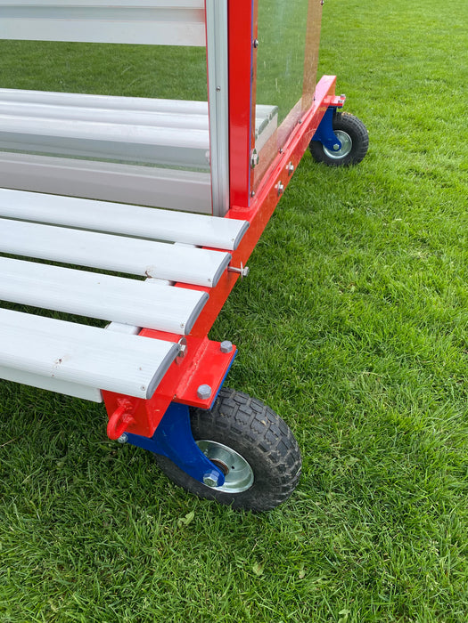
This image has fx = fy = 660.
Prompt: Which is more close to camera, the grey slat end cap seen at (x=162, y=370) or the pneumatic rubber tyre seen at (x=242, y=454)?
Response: the grey slat end cap

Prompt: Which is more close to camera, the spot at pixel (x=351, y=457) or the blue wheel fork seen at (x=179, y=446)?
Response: the blue wheel fork seen at (x=179, y=446)

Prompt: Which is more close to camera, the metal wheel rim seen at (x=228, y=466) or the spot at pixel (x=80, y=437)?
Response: the metal wheel rim seen at (x=228, y=466)

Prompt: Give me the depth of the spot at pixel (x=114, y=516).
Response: around 123 cm

